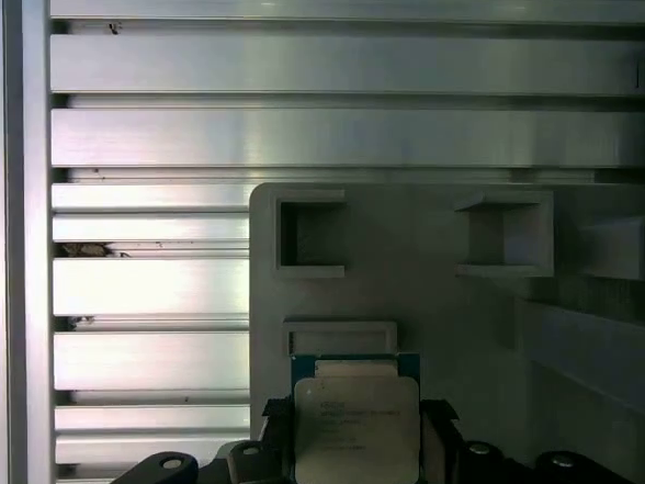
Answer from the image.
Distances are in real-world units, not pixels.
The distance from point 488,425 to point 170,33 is 27.1 centimetres.
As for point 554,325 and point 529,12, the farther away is point 529,12.
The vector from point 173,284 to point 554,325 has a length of 19.0 centimetres.
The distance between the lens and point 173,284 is 23.3 centimetres.
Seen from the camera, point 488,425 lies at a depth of 22.8 centimetres.
